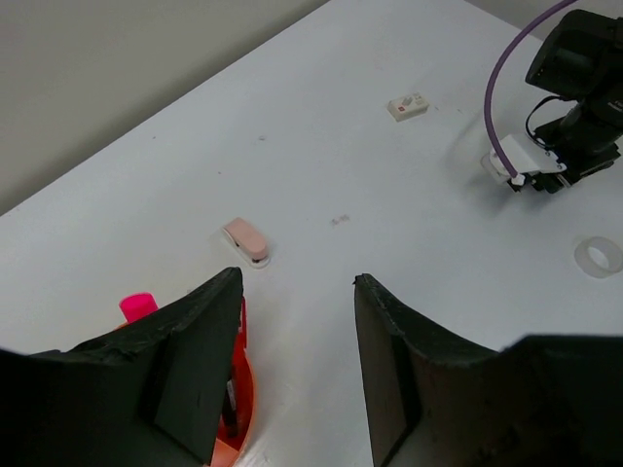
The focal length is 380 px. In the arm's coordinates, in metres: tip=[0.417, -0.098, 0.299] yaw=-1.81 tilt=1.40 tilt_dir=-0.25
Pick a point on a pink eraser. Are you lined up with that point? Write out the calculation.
Pink eraser: pixel (245, 240)
Spot straight below the gripper: (291, 386)
Offset right in the image ≈ -0.056 m
Offset up in the image ≈ 0.149 m
Image right, in the arm's axes = (cos(yaw), sin(yaw)) = (cos(-1.81), sin(-1.81)) = (-0.237, -0.972)
Image up, in the arm's axes = (-sin(yaw), cos(yaw)) = (0.972, -0.237)
Move = offset right × image right + offset up × image up = -0.056 × (-0.237, -0.972) + 0.149 × (0.972, -0.237) = (0.158, 0.019) m
New position = tip + move = (0.417, -0.098) + (0.158, 0.019) = (0.575, -0.079) m
Distance to move = √(0.158² + 0.019²) = 0.159 m
Lined up (within 0.02 m)? 0.159 ≥ 0.02, so no
